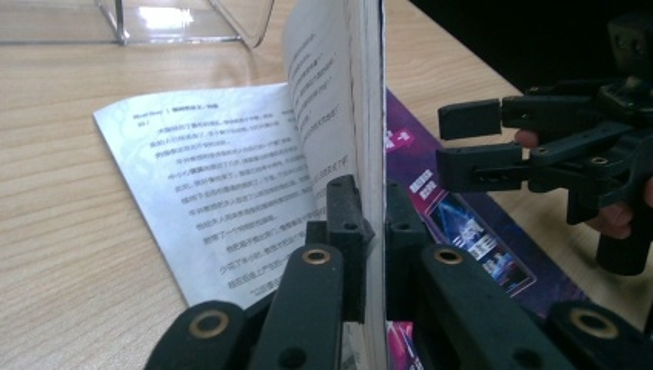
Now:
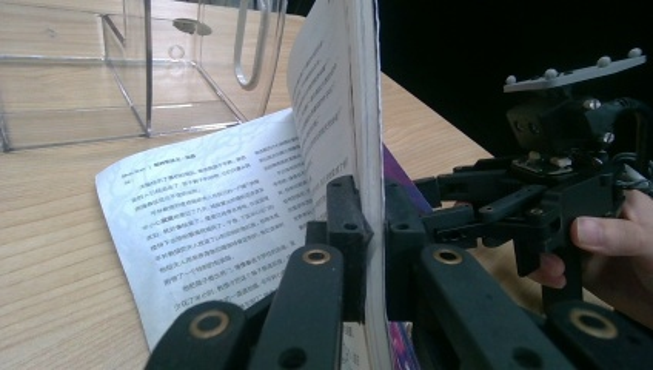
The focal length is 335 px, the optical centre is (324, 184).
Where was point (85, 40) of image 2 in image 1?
out of view
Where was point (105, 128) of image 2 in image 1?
[66, 30]
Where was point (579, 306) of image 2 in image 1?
on the gripper
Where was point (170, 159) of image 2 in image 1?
moved
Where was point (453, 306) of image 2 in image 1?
on the gripper
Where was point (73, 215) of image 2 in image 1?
[18, 131]
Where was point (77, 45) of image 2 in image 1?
out of view
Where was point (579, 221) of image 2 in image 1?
out of view
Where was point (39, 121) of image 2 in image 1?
out of view
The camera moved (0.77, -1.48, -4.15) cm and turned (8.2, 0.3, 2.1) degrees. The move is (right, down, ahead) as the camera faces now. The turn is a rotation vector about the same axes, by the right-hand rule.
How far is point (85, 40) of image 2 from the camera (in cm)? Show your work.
Same point in image 1: out of view, so can't triangulate
Estimated depth ~ 30.1 cm
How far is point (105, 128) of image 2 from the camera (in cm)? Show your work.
Same point in image 1: (66, 30)
Lens distortion: small
Without the rotation = (66, 30) rotated by (-8.2, -0.3, -2.1) degrees = (72, 93)
Disparity in y = 93 - 128 = -35 px
Pixels from centre = 93 - 184 = -91 px
Depth = (focal length * move down - pixels from centre * move ahead) / disparity = (335 * (-1.48) - (-91) * (-4.15)) / (-35) = (-495.8 - 377.65) / (-35) = -873.45 / (-35) = 25.0 cm
